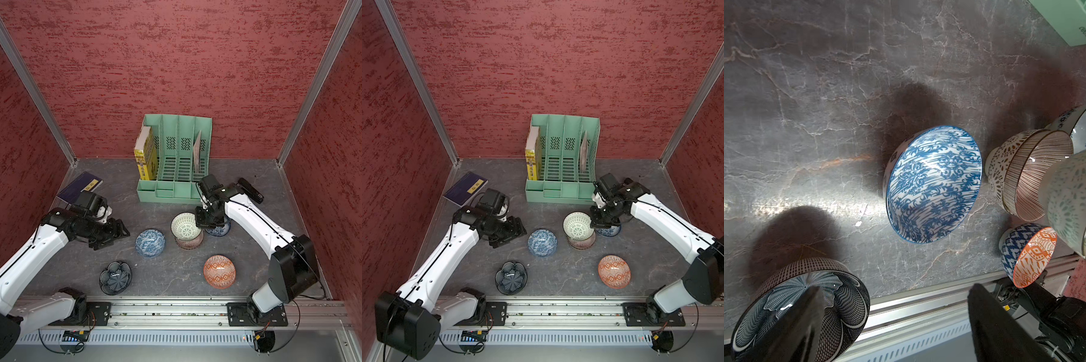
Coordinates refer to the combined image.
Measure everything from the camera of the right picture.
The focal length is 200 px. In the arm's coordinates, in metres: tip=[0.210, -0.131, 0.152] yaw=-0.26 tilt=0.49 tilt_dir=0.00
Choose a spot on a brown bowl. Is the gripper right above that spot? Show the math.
Brown bowl: at (997, 169)
Spot straight below the gripper: (833, 187)
Offset right in the picture ≈ 0.197 m
Offset up in the picture ≈ 0.003 m
Picture right, in the arm's axes = (cos(yaw), sin(yaw)) = (cos(-0.26), sin(-0.26)) = (0.966, -0.257)
Picture up, in the arm's axes = (-sin(yaw), cos(yaw)) = (0.257, 0.966)
Move = offset right × picture right + offset up × picture up = 0.197 × (0.966, -0.257) + 0.003 × (0.257, 0.966) = (0.191, -0.048) m
Goal = tip + move = (0.210, -0.131) + (0.191, -0.048) = (0.401, -0.179) m
Distance to move = √(0.191² + (-0.048)²) = 0.197 m
Lined up (within 0.02 m)? 0.197 ≥ 0.02, so no
